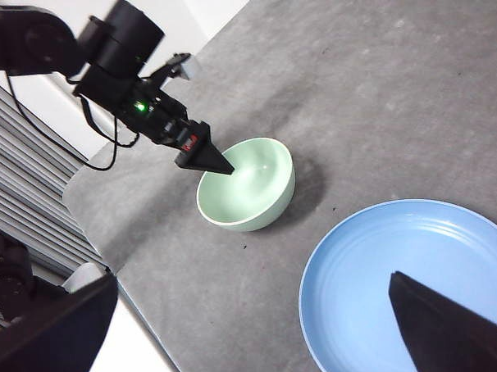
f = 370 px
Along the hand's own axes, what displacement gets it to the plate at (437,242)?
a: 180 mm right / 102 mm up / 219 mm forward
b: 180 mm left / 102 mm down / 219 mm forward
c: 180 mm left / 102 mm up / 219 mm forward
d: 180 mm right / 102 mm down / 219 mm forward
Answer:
d: 180 mm right / 102 mm down / 219 mm forward
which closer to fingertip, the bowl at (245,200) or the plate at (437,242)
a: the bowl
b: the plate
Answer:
b: the plate
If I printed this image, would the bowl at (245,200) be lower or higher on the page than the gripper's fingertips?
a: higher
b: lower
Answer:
a: higher
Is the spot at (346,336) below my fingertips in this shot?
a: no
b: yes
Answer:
b: yes
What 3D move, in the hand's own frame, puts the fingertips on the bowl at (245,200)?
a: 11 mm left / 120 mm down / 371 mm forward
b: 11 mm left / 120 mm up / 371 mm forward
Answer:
a: 11 mm left / 120 mm down / 371 mm forward
